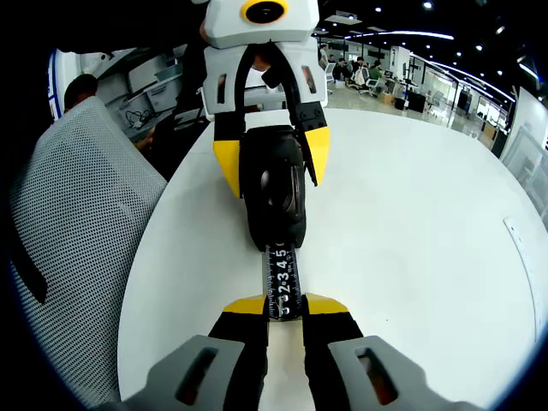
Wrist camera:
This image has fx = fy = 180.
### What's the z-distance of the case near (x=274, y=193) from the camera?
Maybe 118 millimeters.

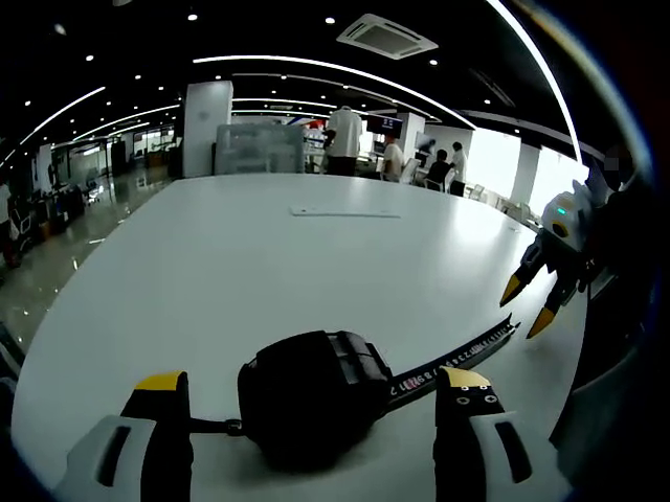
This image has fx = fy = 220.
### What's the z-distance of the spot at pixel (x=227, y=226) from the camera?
Maybe 384 millimeters.

